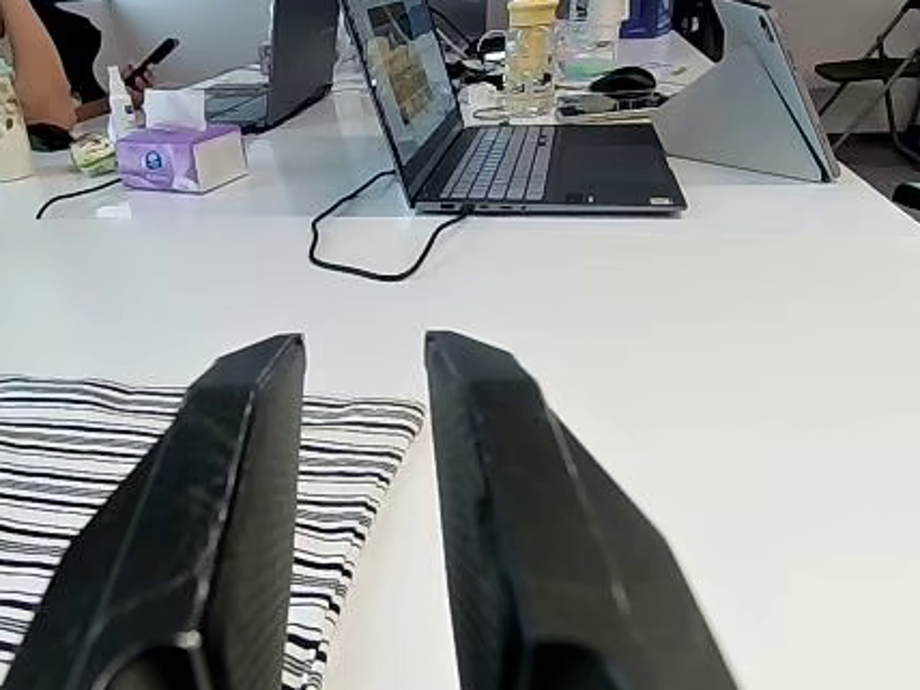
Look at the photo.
<question>Which direction, right or left, would a robot push the purple tissue box at pixel (157, 157) to get it to the laptop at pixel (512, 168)?
(A) left
(B) right</question>
<answer>(B) right</answer>
<question>Robot gripper fingers open to 0.2 m: is the purple tissue box at pixel (157, 157) too wide to fit between them?
(A) Yes
(B) No</question>
<answer>(B) No</answer>
